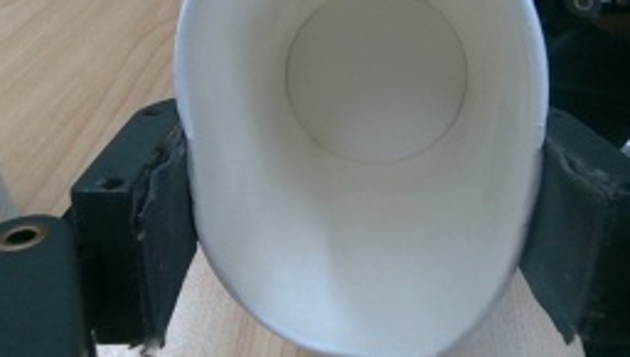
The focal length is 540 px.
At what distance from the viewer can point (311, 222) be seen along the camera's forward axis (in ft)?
0.380

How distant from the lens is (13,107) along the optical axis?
0.885ft

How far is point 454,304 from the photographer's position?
9.7 centimetres

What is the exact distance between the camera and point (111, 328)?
0.262ft

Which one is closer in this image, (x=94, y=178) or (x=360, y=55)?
(x=94, y=178)

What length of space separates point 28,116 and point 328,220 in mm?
212

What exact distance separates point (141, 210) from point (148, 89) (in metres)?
0.230

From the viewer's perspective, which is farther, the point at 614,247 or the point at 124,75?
the point at 124,75

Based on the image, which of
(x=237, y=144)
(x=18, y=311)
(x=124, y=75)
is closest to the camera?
(x=18, y=311)

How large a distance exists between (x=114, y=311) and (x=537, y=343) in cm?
17.8

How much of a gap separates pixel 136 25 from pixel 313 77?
250 mm

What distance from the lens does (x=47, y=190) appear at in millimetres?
235

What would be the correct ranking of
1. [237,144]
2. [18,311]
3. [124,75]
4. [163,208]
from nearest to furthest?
[18,311] < [163,208] < [237,144] < [124,75]

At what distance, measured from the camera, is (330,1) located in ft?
0.376

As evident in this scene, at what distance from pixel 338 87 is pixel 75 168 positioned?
0.167 m

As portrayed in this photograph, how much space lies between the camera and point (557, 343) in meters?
0.209

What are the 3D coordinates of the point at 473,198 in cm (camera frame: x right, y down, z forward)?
(3.1, 0.4, 10.4)

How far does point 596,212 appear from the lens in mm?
74

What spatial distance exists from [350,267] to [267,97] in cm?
4.1

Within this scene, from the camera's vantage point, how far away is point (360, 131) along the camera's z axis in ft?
0.432

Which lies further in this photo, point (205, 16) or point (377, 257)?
point (377, 257)

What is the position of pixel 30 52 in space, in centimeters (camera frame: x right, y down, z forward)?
(-16.4, -7.3, 30.3)

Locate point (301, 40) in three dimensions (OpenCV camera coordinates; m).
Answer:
(-0.003, -0.032, 0.120)
